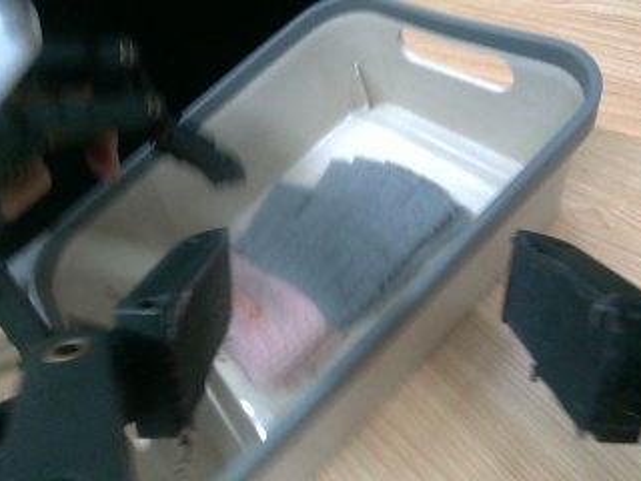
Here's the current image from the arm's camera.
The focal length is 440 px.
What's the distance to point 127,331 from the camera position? 69 millimeters
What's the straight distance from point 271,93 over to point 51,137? 165 millimeters
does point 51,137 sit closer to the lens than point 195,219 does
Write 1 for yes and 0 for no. 1
